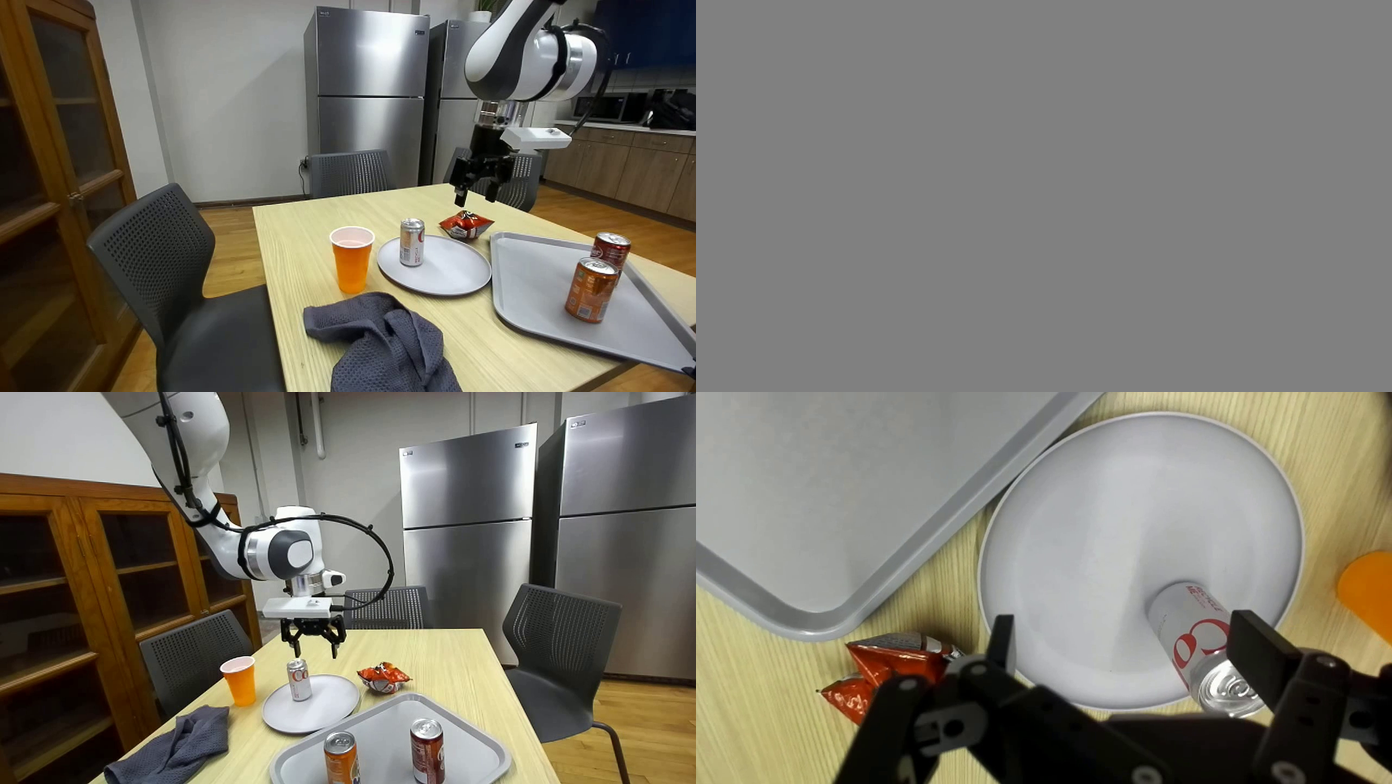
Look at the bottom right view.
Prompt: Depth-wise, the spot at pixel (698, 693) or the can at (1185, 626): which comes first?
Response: the can at (1185, 626)

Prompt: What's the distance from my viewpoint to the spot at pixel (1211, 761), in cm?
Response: 8 cm

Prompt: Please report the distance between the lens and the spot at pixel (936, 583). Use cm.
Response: 33 cm

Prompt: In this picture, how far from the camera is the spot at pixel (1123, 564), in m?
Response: 0.33 m

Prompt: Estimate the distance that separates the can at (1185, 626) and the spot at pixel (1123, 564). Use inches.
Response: 3 in

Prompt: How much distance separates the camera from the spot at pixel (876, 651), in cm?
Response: 28 cm

